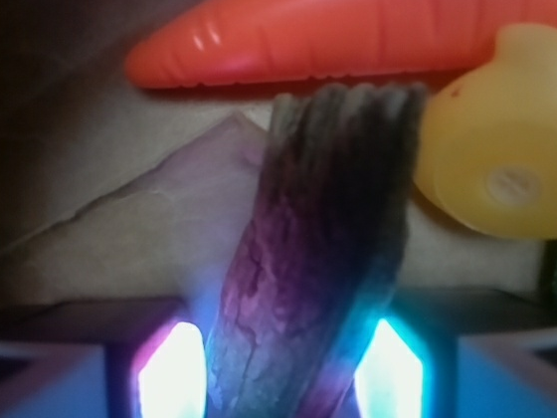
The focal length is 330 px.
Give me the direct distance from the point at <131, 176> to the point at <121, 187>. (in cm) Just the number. 0.3
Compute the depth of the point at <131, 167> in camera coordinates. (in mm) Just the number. 58
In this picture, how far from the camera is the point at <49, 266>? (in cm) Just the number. 5.9
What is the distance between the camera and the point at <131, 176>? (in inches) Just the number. 2.3
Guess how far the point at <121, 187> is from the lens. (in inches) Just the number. 2.3
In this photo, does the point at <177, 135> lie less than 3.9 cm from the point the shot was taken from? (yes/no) no
